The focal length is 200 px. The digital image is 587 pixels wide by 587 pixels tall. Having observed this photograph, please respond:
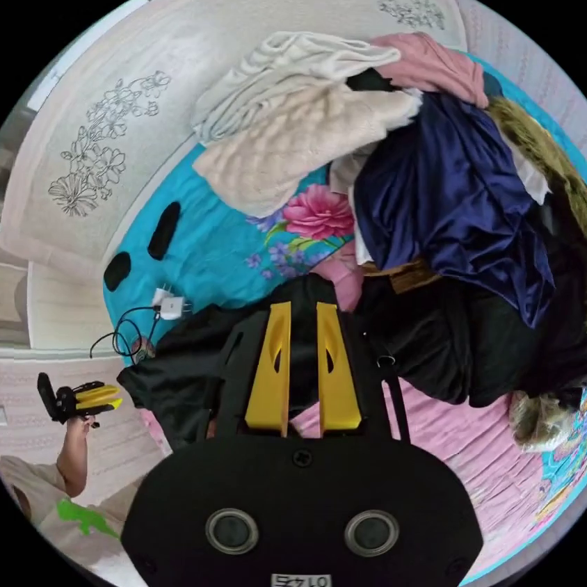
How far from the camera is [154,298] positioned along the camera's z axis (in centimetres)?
45.9

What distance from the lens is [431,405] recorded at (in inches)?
9.85

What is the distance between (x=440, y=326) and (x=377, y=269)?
0.409 ft

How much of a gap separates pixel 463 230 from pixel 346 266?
19.7 centimetres

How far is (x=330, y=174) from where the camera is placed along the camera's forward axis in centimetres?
36.7

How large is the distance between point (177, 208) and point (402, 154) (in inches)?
22.66

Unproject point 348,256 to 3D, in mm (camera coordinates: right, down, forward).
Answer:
(97, -67, 335)

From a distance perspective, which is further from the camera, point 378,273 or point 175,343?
point 175,343

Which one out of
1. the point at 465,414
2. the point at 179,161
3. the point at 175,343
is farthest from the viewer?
the point at 179,161

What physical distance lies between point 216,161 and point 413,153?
304mm

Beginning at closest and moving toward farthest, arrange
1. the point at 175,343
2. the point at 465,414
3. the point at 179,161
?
the point at 465,414 < the point at 175,343 < the point at 179,161

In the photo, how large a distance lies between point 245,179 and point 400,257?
26.0cm

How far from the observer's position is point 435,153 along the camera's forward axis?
0.179 metres

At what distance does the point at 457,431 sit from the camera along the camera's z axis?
21.8 cm

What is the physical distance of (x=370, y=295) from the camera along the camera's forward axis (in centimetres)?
29.2

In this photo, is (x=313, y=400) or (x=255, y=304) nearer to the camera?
(x=313, y=400)

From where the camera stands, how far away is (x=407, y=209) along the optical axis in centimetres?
21.8

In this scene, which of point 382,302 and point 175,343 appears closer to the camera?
point 382,302

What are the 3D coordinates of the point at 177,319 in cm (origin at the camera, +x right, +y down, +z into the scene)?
(-30.4, 6.4, 46.1)

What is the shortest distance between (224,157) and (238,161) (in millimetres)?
33

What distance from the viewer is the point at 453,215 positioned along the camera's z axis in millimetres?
183

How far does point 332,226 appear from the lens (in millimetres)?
363

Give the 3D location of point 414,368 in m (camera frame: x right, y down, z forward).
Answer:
(0.174, 0.107, 0.235)
